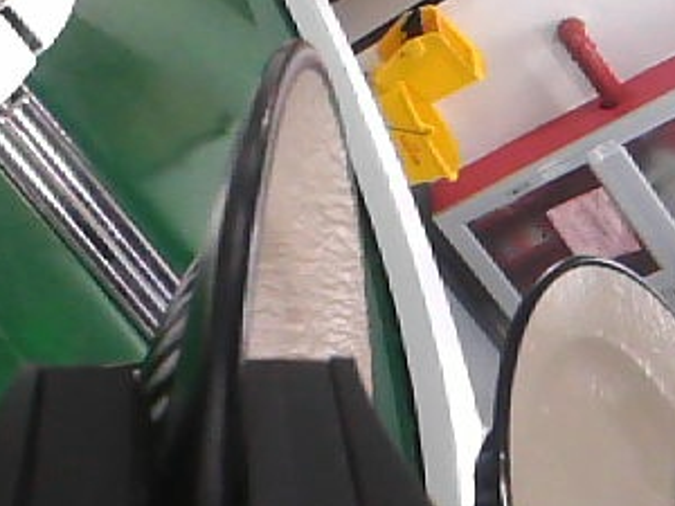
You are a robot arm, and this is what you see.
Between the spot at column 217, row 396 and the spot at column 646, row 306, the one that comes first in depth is the spot at column 217, row 396.
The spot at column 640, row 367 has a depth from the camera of 48cm.
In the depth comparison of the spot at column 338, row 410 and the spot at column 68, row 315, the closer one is the spot at column 338, row 410.
